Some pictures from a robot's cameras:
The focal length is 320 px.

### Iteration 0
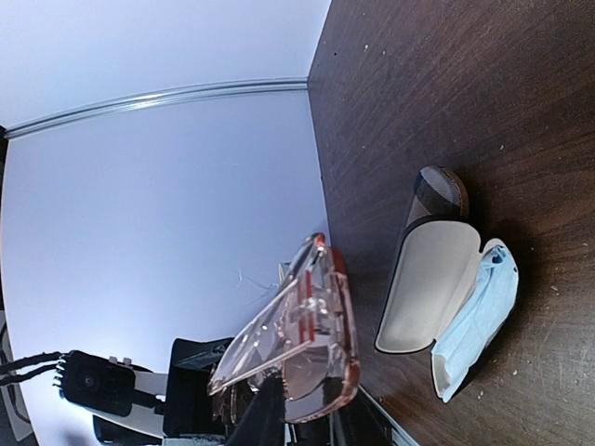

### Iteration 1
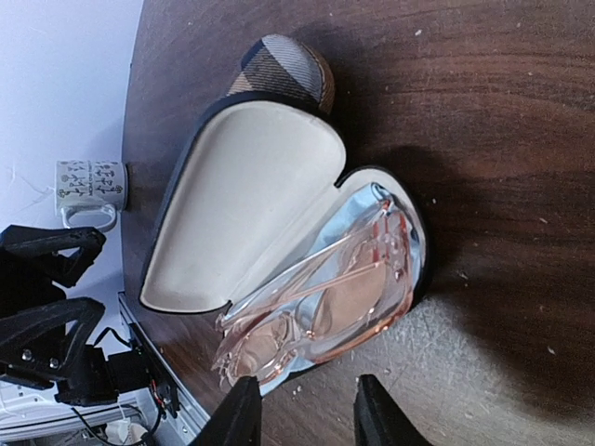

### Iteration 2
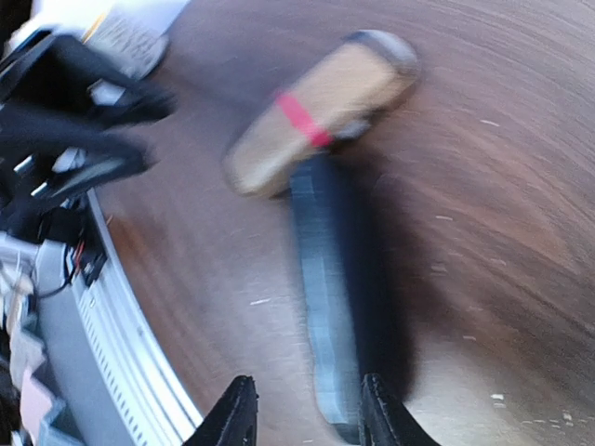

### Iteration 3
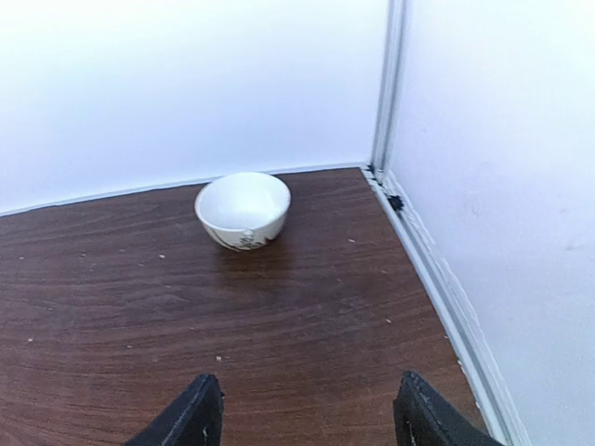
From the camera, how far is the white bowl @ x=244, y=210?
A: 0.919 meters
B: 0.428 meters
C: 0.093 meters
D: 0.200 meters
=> B: 0.428 meters
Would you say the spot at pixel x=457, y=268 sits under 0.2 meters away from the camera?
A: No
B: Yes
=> A: No
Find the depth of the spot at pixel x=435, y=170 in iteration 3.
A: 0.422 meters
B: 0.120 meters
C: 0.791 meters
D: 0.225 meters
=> A: 0.422 meters
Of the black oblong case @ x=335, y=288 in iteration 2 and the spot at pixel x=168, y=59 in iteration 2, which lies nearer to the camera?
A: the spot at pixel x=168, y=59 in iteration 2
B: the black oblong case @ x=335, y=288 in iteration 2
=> B: the black oblong case @ x=335, y=288 in iteration 2
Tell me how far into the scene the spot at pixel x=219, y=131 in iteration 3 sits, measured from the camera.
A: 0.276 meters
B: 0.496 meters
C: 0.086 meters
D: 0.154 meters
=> B: 0.496 meters
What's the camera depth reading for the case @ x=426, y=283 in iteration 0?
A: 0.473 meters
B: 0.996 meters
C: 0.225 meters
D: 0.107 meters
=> C: 0.225 meters
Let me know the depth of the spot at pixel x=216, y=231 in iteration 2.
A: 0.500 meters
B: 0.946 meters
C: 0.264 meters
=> C: 0.264 meters
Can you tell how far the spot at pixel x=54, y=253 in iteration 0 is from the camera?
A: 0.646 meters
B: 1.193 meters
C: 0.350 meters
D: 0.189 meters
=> A: 0.646 meters
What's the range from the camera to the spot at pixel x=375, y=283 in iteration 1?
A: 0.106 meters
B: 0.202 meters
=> A: 0.106 meters
